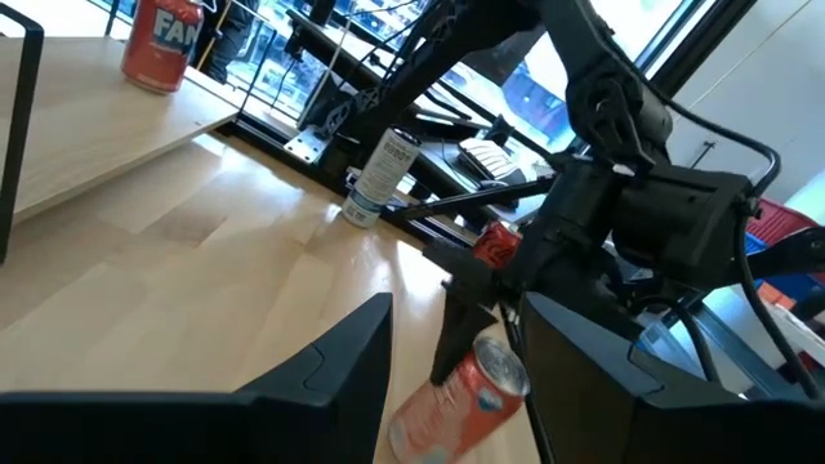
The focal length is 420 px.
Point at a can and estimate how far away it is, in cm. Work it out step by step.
Location: (451, 414)
Edges: (440, 387), (483, 438)
Apparent size = sqrt((483 - 440)^2 + (438 - 387)^2) = 67 px
Real size: about 4.9 cm
Depth = focal length * real size / apparent size = 420 * 4.9 / 67 = 30.7 cm
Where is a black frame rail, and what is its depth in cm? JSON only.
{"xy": [35, 38], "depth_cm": 22.0}
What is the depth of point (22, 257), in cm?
30.6
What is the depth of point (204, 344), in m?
0.334
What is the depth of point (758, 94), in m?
2.904
